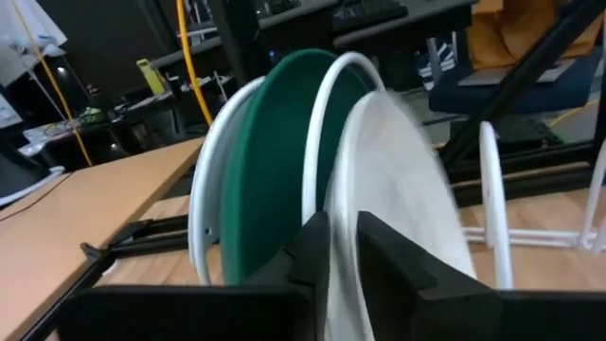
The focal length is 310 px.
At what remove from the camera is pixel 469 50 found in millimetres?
1345

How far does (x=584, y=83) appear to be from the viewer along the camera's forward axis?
0.841 m

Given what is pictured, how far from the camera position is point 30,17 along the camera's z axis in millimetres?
2810

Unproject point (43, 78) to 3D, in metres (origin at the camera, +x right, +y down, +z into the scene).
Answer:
(-2.801, -1.019, 3.235)

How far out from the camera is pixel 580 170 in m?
0.367

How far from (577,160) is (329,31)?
533mm

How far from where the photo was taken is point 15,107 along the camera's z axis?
308.5 cm

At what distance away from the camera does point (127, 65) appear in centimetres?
285.0

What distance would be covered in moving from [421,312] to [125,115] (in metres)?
2.186

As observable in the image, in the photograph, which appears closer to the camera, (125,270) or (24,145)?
(125,270)

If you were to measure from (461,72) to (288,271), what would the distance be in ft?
5.061

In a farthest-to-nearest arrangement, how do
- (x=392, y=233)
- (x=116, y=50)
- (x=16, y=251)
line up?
(x=116, y=50) > (x=16, y=251) > (x=392, y=233)

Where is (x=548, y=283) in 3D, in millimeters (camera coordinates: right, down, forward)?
(219, 99, 273)

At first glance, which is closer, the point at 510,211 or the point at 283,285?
the point at 283,285

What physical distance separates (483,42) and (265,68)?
1.249 meters

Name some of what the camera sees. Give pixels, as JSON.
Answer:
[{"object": "white plate", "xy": [398, 180]}, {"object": "dark green plate", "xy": [275, 161]}]

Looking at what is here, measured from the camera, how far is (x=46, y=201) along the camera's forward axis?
1.017 metres

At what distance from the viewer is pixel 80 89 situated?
303.5 cm
